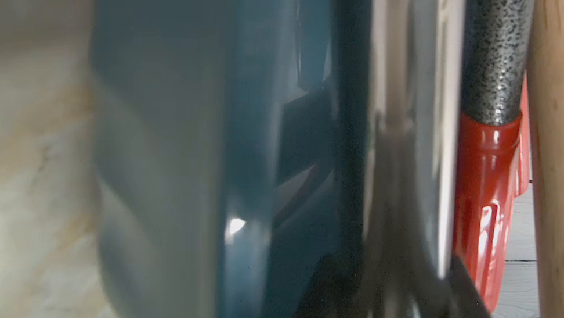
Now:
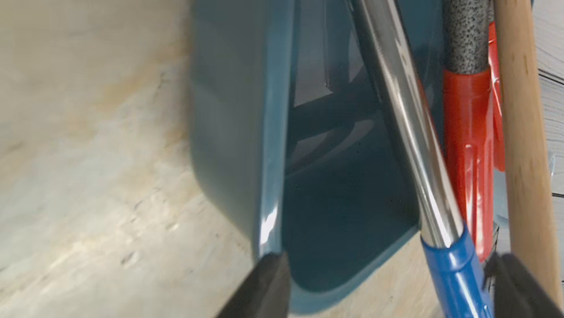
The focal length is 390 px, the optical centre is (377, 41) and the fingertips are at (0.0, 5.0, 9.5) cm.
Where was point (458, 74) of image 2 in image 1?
[481, 124]
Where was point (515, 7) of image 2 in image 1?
[559, 35]
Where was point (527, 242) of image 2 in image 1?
out of view
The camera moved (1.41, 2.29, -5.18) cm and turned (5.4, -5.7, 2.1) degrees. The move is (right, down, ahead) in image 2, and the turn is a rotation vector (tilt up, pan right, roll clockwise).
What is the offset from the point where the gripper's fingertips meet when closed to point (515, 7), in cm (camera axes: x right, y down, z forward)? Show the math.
In image 1: (559, 35)
Lens distortion: small
Without the rotation = (559, 35) rotated by (-5.4, 5.7, -2.1) degrees = (610, 65)
Parallax in x = 610 − 515 = 95 px
Pixels from centre = 610 − 377 = 233 px
Depth = (focal length × move right − pixels from centre × move ahead) ÷ parallax = (390 × 1.41 − 233 × (-5.18)) ÷ 95 = (549.9 − (-1206.94)) ÷ 95 = 1756.84 ÷ 95 = 18.5 cm
Right of the camera = (x − centre x) × depth ÷ focal length = (515 − 377) × 18.5 ÷ 390 = 6.5 cm
Down from the camera = (y − centre y) × depth ÷ focal length = (7 − 41) × 18.5 ÷ 390 = -1.6 cm
From the fingertips = (right, down, depth) − fingertips = (6.5, -1.6, 18.5) − (0.0, 5.0, 9.5) = (6.5, -6.6, 9.0) cm
Would the fingertips close on that exact spot? no
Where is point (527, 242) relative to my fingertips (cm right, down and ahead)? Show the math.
In image 1: out of view, so can't triangulate
Depth by eye ≈ 15.5 cm
Right of the camera ≈ 6.0 cm
Down from the camera ≈ 7.5 cm
From the fingertips = (right, down, depth) − fingertips = (6.0, 7.5, 15.5) − (0.0, 5.0, 9.5) = (6.0, 2.5, 6.0) cm
Would the fingertips close on that exact spot? no
